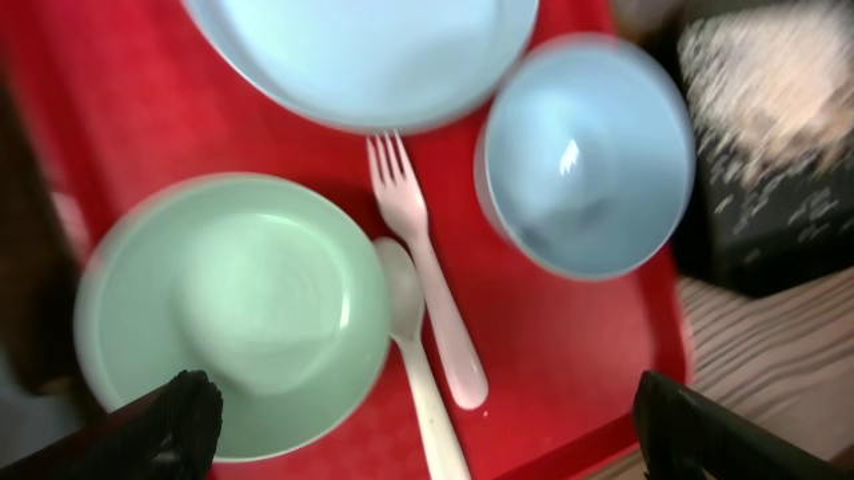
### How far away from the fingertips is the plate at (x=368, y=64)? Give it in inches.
The gap is 7.5 in.

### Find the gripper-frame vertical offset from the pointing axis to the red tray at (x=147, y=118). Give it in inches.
The gripper should go 1.4 in up.

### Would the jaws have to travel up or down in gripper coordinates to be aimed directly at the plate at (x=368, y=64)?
You'd move up.

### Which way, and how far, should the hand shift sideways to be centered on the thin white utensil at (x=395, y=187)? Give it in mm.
Best guess: 17 mm left.

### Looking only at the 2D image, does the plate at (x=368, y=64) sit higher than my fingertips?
Yes.

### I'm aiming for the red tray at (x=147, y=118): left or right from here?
That's left.

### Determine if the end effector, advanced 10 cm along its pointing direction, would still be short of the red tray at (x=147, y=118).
Yes

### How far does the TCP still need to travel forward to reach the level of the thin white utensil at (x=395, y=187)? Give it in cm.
Around 15.6 cm to go.

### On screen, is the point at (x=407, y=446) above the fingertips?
No.

